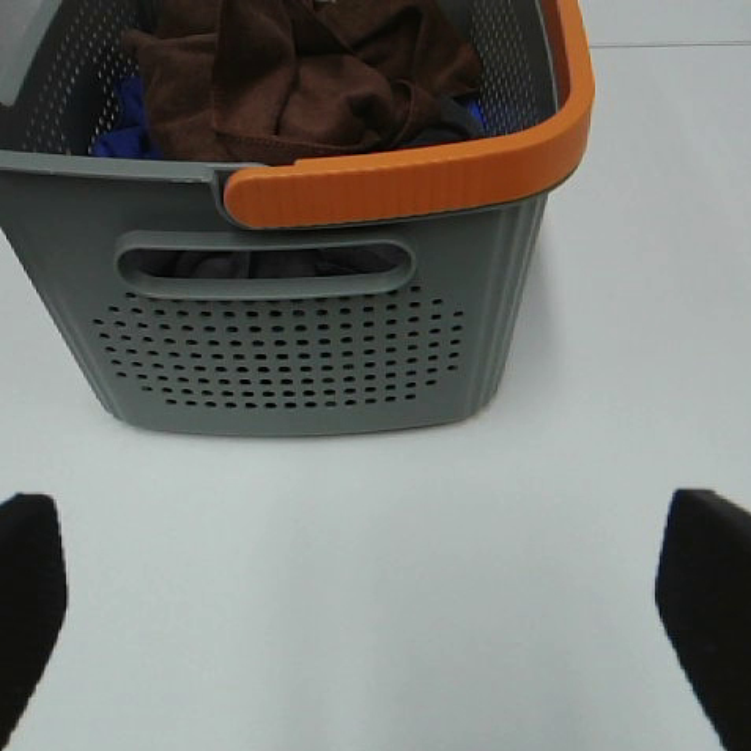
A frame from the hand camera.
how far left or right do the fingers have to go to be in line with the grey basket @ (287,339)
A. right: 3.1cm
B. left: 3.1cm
B.

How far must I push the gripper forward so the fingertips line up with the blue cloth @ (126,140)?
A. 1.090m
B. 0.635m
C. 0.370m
C.

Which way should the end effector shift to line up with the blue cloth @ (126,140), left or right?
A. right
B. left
B.

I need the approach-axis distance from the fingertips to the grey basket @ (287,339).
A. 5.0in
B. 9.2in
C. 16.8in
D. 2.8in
B.

